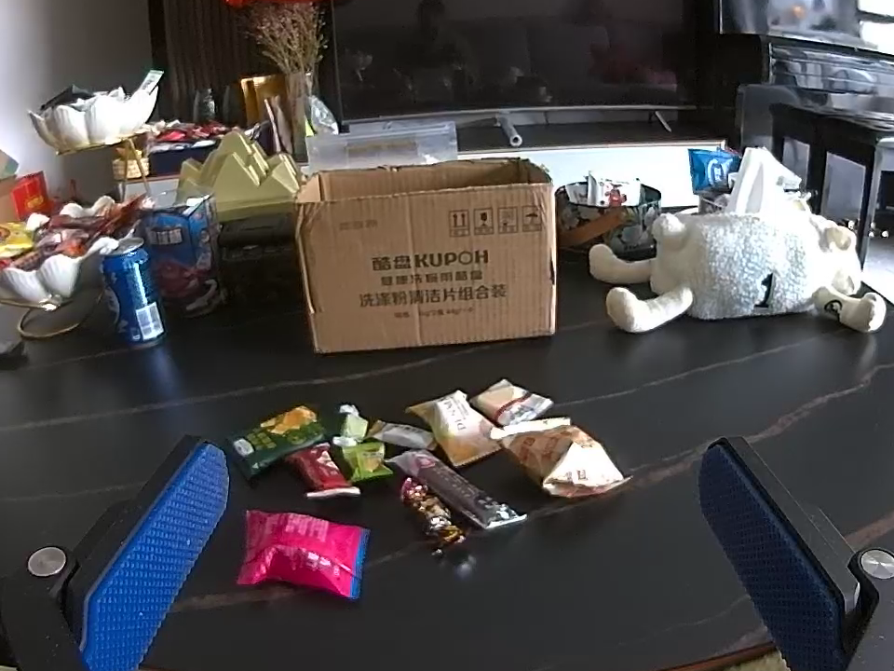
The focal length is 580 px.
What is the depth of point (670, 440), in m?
0.40
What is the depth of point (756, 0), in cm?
161.6
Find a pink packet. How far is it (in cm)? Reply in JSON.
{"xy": [300, 554], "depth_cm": 29.0}
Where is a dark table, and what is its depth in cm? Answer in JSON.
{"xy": [780, 390], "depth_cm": 44.1}
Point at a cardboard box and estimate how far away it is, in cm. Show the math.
Location: (430, 254)
Edge pixels: (299, 264), (557, 245)
Size in the image = √((557 − 299)² + (264 − 245)²) = 259 px
True size ≈ 23.5 cm
Distance = focal length × true size / size in the image = 580 × 23.5 / 259 = 52.6 cm
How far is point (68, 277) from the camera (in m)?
0.55
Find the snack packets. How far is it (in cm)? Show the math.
Location: (455, 446)
Edge pixels: (435, 399), (482, 457)
Size in the image = √((482 − 435)² + (457 − 399)²) = 75 px
True size ≈ 5.6 cm
Distance = focal length × true size / size in the image = 580 × 5.6 / 75 = 43.3 cm
